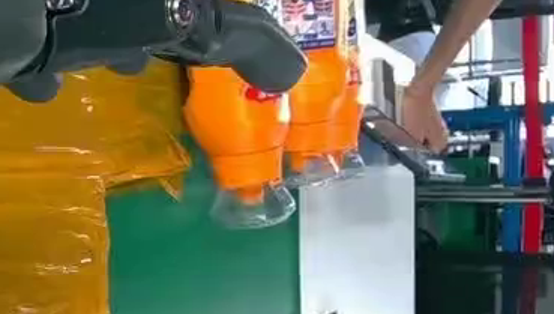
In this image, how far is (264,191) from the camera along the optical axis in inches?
18.40

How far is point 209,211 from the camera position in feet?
1.650

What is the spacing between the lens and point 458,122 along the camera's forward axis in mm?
2099

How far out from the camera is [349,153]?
0.603 m

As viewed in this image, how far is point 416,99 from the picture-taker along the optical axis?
0.960 metres

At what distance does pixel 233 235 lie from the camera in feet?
1.760
